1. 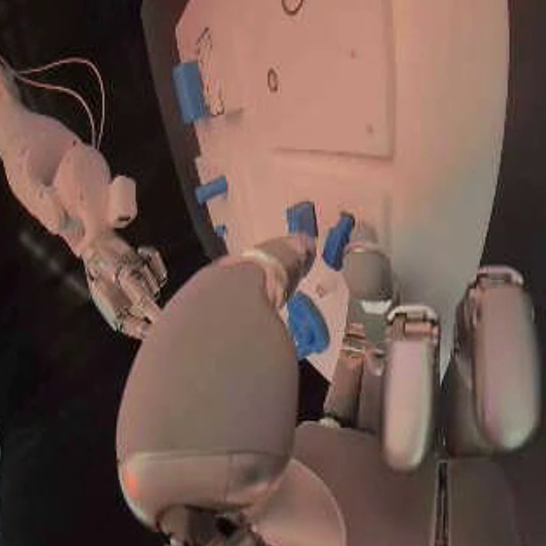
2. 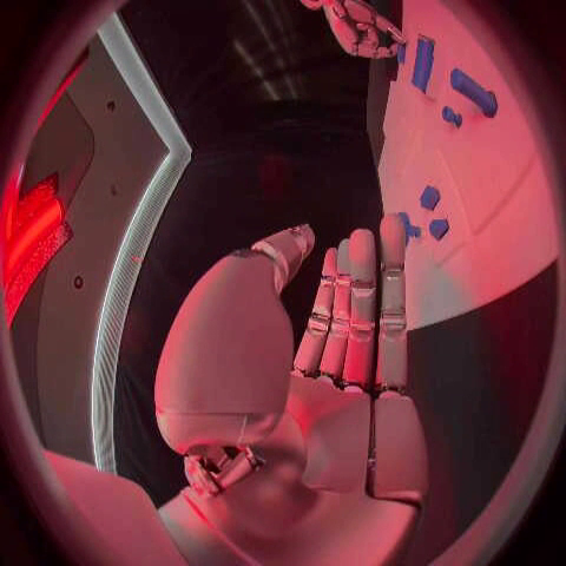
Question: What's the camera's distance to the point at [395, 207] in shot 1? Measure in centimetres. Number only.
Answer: 11.3

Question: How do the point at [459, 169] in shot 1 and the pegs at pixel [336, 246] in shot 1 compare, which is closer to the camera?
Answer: point at [459, 169] in shot 1

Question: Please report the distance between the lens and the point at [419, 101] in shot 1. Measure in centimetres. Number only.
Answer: 7.9

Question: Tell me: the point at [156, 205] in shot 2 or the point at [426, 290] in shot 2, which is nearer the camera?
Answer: point at [426, 290] in shot 2

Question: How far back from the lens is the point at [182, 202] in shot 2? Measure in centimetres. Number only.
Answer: 118.8

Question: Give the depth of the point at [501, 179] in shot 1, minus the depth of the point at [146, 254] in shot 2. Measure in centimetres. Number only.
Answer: -113.2

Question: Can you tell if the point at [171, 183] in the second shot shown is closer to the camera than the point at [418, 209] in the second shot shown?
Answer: no

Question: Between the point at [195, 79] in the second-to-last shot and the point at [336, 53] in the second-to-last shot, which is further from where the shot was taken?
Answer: point at [195, 79] in the second-to-last shot

